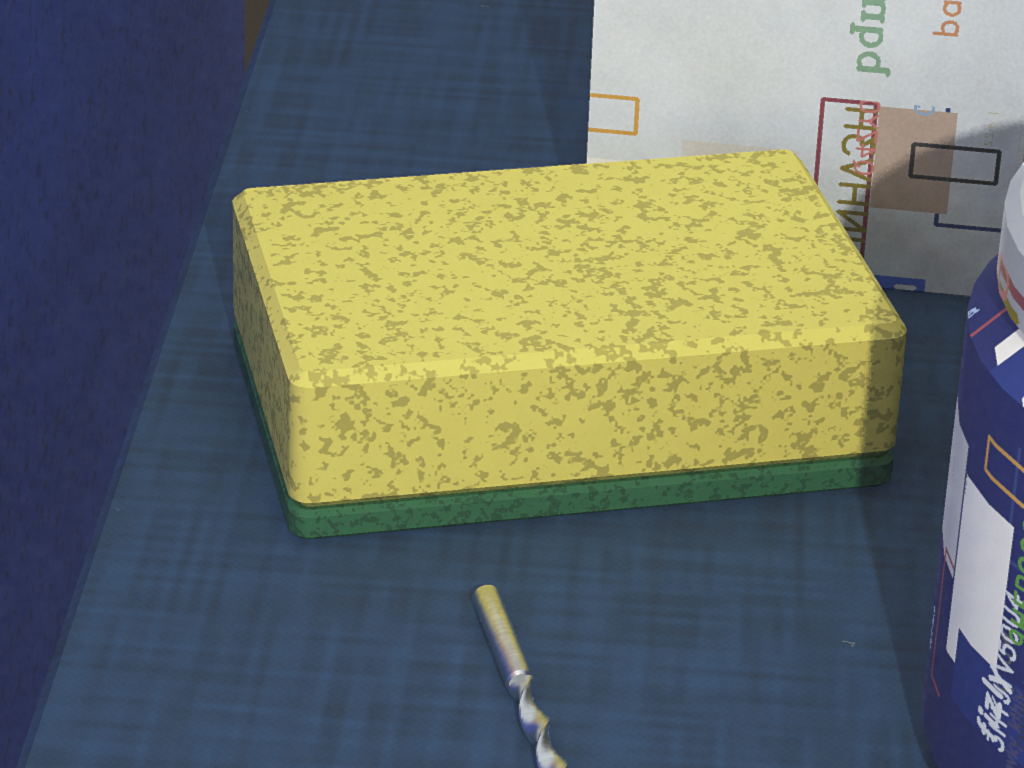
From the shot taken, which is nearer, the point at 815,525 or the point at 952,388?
the point at 815,525

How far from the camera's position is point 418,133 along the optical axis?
2.389 ft

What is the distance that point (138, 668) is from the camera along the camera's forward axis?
56.1cm

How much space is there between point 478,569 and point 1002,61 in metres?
0.146

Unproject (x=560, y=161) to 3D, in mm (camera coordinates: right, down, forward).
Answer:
(10, -46, 719)

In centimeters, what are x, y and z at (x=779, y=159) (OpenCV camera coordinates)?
(5.0, -4.2, 65.1)

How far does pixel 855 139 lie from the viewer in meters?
0.660

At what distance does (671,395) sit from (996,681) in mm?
103

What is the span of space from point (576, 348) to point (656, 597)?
0.044 m

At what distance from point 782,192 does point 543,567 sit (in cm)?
9.4

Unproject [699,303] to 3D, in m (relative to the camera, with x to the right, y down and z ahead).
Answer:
(0.033, -0.014, 0.603)

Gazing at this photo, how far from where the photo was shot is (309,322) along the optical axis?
59.3 cm

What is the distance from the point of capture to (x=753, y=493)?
609mm

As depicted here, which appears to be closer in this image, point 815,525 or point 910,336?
point 815,525

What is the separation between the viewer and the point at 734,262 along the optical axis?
0.616 m

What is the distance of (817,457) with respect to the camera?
0.608m

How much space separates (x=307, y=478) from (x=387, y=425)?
0.016m

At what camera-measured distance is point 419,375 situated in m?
0.582

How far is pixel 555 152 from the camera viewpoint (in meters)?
0.723

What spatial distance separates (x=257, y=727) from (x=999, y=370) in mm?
134
